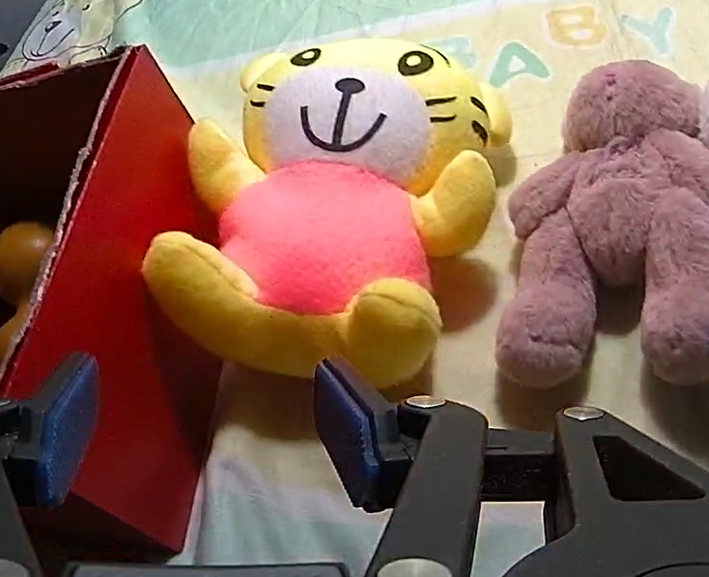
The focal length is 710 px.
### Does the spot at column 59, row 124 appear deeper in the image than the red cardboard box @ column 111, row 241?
Yes.

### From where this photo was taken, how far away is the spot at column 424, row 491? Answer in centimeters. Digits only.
7.9

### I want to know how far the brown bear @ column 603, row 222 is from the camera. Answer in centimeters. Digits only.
27.4

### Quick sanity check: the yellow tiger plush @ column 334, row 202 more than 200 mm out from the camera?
Yes.

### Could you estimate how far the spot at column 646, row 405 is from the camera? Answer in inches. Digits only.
10.6

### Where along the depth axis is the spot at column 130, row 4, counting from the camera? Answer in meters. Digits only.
0.581

